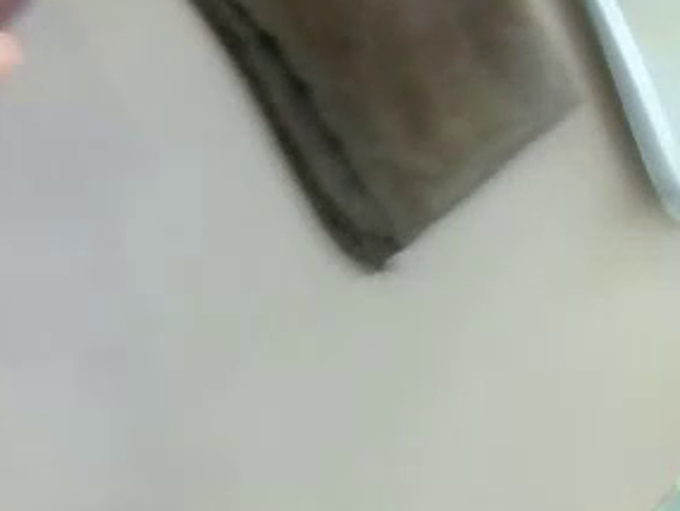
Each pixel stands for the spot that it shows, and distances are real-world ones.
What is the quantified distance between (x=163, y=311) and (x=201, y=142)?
66 mm

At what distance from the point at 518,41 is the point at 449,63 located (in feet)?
0.181

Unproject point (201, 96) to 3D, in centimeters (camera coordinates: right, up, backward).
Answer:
(-5.2, 6.2, -32.3)

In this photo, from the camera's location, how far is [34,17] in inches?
11.35

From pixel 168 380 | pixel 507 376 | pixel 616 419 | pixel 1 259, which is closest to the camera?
pixel 1 259

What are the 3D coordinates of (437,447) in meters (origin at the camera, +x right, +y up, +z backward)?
(0.044, -0.083, -0.370)

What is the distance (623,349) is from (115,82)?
0.300m

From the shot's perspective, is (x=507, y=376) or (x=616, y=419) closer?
(x=507, y=376)

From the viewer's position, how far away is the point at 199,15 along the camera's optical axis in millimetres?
326

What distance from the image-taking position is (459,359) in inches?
15.03

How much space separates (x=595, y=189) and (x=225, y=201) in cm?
22.0

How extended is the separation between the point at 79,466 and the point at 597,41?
355 mm

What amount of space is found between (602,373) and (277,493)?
0.668ft

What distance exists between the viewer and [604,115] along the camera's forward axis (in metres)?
0.463

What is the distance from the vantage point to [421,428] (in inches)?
14.38

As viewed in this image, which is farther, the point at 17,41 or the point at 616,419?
the point at 616,419

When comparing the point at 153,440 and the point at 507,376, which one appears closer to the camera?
the point at 153,440

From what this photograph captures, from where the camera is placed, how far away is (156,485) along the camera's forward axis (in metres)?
0.294

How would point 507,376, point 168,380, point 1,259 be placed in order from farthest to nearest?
point 507,376 → point 168,380 → point 1,259

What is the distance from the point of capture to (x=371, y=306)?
0.356 metres

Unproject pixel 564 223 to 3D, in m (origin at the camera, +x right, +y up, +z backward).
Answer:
(0.114, 0.019, -0.432)

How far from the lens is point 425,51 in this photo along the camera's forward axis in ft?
1.236

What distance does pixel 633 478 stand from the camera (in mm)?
450
